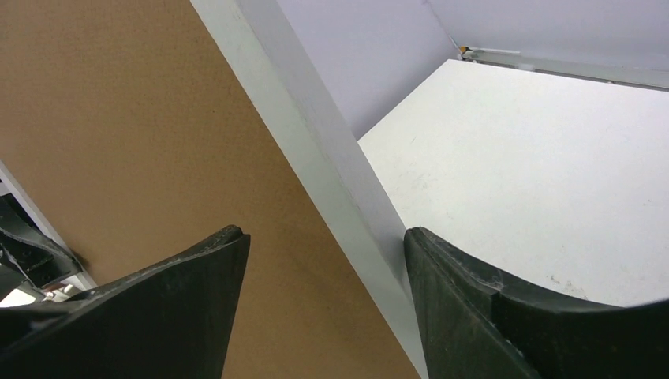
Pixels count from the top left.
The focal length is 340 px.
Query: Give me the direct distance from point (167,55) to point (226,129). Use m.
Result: 0.041 metres
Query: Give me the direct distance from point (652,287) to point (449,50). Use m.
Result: 0.679 metres
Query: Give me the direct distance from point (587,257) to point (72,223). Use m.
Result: 0.441 metres
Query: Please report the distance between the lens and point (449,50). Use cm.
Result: 78.8 centimetres
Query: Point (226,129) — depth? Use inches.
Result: 6.1 inches
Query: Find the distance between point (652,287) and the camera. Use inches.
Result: 9.2 inches
